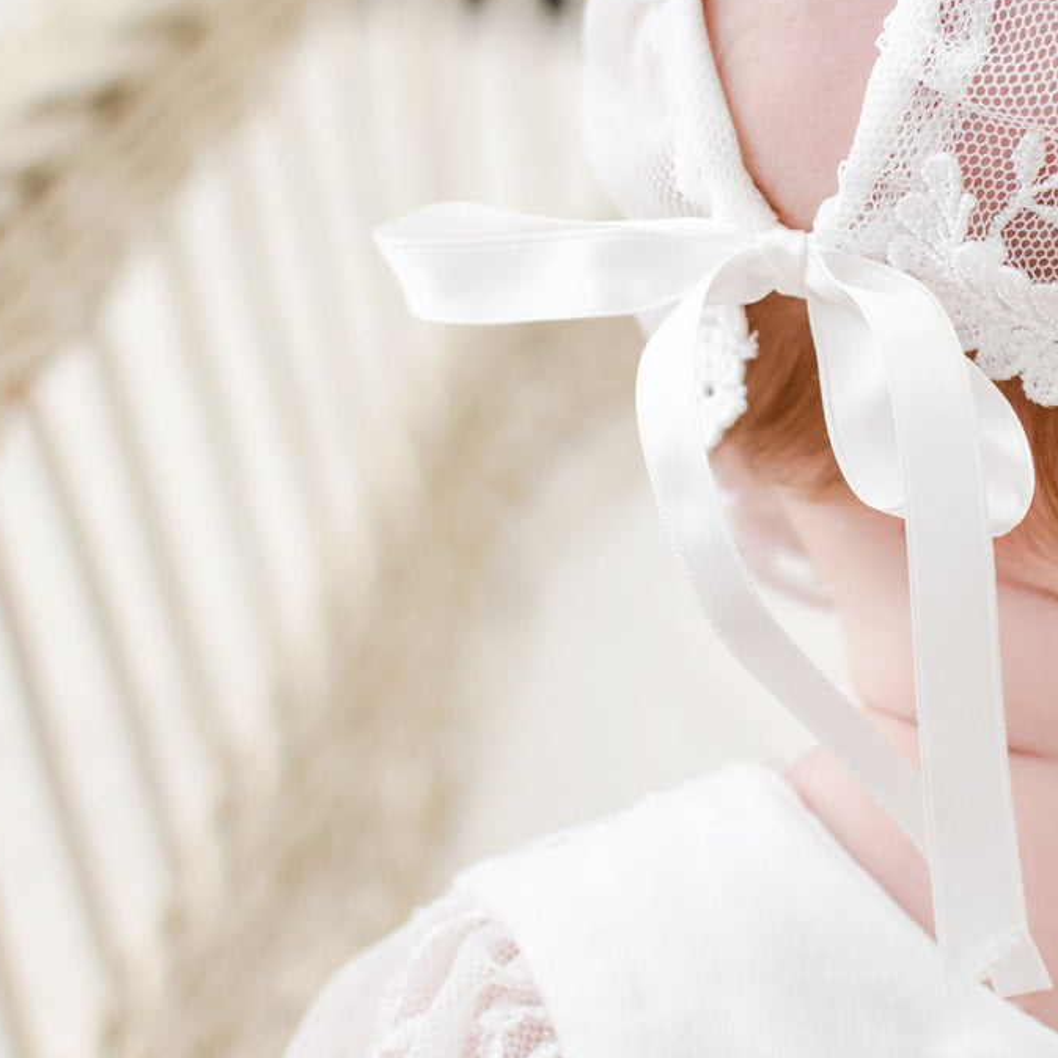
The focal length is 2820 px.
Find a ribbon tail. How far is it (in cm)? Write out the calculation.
Location: (951, 629)
Opposite edges: (904, 279), (1005, 994)
Apparent size = √((1005 − 904)² + (994 − 279)²) = 722 px
True size ≈ 10.0 cm
Distance from the camera = focal length × true size / apparent size = 2820 × 10.0 / 722 = 39.1 cm
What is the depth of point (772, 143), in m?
0.432
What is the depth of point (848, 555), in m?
0.465
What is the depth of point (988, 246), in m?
0.413
